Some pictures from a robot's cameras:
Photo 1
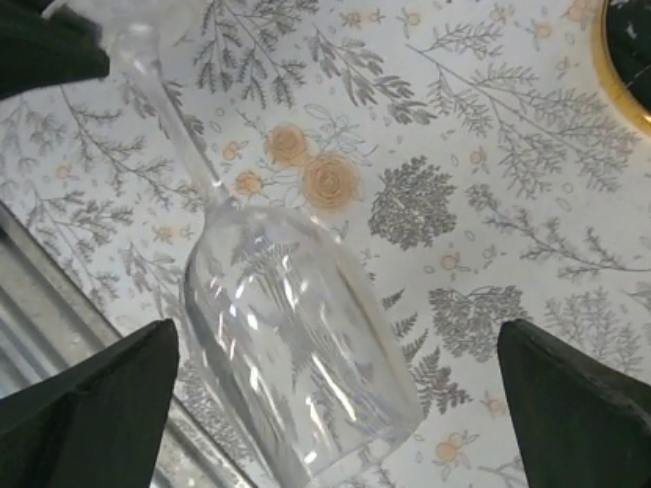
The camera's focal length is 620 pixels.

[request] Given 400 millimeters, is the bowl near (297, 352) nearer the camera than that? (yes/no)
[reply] Yes
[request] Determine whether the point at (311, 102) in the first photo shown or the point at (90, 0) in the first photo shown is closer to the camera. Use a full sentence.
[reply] The point at (90, 0) in the first photo shown is closest.
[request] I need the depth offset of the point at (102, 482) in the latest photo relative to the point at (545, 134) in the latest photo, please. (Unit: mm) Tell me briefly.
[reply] -299 millimeters, approximately.
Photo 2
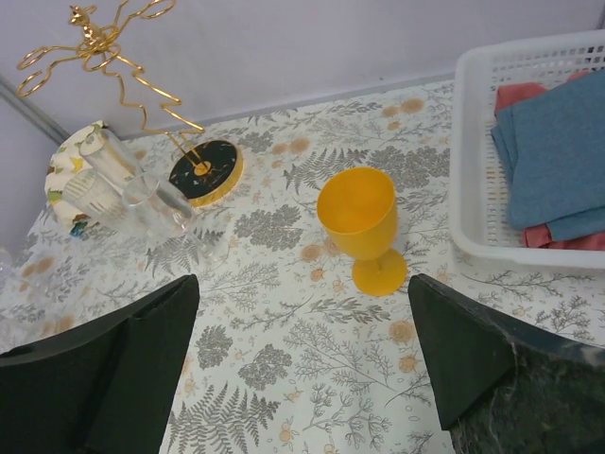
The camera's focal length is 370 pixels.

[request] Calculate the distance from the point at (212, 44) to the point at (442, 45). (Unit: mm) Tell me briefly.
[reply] The distance is about 430 millimeters.
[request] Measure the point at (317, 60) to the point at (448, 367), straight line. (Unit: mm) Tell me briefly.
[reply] About 711 millimeters apart.
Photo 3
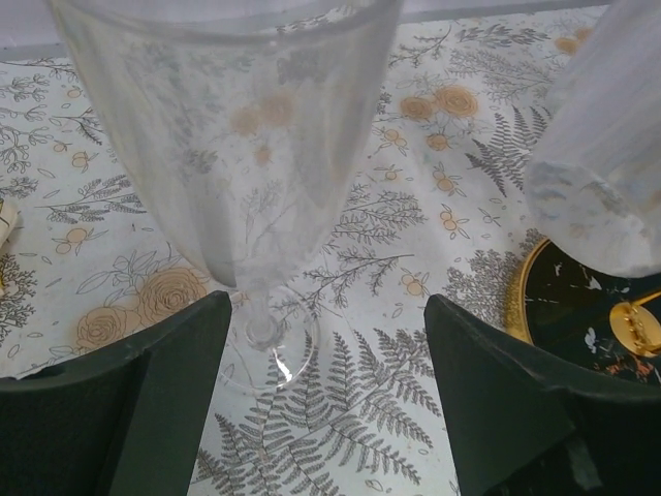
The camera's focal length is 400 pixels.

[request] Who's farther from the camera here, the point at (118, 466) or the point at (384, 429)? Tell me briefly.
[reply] The point at (384, 429) is more distant.
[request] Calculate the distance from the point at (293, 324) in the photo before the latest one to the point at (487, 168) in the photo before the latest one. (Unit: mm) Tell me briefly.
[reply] roughly 358 millimeters
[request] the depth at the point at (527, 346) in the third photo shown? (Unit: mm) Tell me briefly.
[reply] Estimated at 97 millimeters.
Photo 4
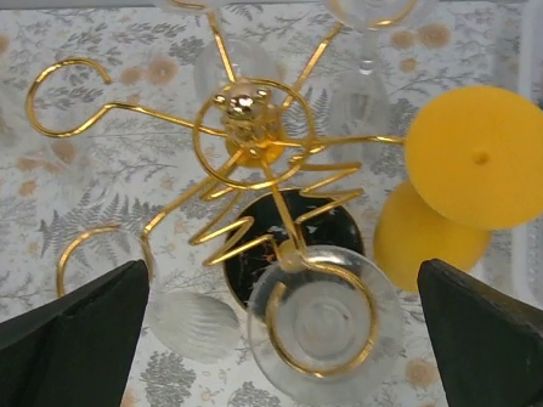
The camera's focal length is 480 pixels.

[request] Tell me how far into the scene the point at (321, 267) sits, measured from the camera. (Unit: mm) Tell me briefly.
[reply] I'd estimate 217 millimeters.
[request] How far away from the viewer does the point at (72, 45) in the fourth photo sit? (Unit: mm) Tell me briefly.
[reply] 673 millimeters, roughly.
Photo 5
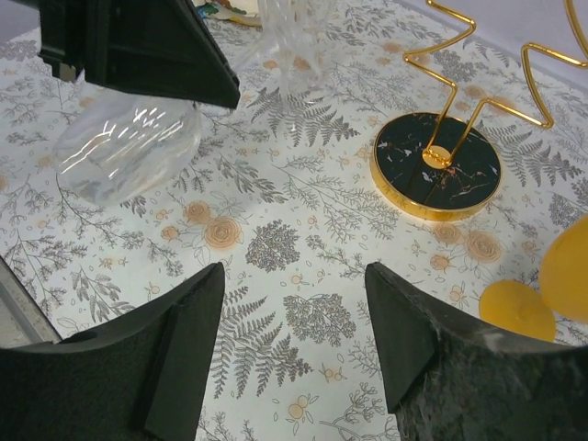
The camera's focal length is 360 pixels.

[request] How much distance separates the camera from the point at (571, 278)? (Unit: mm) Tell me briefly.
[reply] Close to 241 millimeters.
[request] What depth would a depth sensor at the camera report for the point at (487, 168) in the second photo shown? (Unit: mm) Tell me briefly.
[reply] 536 millimeters.
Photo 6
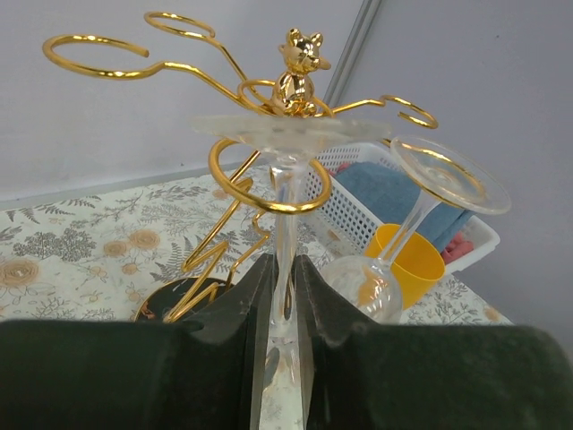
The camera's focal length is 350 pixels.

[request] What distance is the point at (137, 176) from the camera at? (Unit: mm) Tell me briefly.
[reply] About 605 millimeters from the camera.
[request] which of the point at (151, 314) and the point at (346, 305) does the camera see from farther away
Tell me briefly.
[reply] The more distant is the point at (151, 314).
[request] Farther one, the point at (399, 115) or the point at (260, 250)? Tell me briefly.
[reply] Farther: the point at (399, 115)
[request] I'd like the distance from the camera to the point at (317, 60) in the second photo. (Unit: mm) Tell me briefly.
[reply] Close to 714 millimeters.
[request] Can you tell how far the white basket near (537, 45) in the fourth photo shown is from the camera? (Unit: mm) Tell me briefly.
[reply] Estimated at 497 millimeters.
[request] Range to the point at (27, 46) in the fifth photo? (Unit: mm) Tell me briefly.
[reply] I'd say 550 millimeters.
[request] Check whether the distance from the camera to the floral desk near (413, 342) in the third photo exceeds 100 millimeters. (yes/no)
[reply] Yes
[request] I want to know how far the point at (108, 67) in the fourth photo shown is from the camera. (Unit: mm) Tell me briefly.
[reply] Approximately 650 millimeters.
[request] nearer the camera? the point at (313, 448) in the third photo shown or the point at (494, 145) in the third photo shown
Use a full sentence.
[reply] The point at (313, 448) in the third photo shown sits closer.
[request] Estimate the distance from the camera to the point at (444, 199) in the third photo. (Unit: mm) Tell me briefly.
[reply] Looks like 305 millimeters.
